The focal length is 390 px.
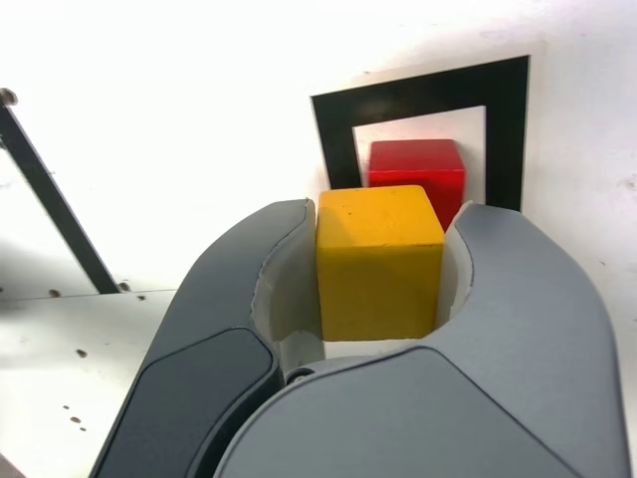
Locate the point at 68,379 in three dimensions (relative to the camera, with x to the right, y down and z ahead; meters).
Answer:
(-0.231, 0.131, 0.359)

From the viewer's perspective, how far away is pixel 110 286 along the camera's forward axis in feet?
0.924

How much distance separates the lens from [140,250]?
25.8 centimetres

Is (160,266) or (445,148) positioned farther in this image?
(160,266)

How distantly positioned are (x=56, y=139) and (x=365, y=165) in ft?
0.588

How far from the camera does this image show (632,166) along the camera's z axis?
0.181 meters

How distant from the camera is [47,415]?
15.86 inches

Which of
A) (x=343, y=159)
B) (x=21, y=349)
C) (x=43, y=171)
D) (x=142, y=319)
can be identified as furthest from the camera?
(x=21, y=349)

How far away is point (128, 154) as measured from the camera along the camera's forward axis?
8.71 inches

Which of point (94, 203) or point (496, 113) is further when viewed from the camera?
point (94, 203)

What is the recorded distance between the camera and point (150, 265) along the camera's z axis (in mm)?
264

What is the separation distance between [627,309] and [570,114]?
4.98 inches

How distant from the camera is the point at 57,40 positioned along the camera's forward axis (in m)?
0.193

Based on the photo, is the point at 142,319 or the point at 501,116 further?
the point at 142,319

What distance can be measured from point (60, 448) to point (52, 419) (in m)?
0.060

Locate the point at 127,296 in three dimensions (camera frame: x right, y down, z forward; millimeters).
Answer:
(-138, 42, 284)

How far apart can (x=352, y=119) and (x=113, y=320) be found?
0.789 feet

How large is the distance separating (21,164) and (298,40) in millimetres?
189

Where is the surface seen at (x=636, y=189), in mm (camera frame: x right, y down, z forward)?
(155, -24, 186)

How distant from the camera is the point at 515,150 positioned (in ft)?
0.609

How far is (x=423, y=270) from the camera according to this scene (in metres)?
0.111

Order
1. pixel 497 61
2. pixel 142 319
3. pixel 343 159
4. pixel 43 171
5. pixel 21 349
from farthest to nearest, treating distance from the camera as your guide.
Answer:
pixel 21 349, pixel 142 319, pixel 43 171, pixel 343 159, pixel 497 61

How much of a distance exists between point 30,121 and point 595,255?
324 millimetres
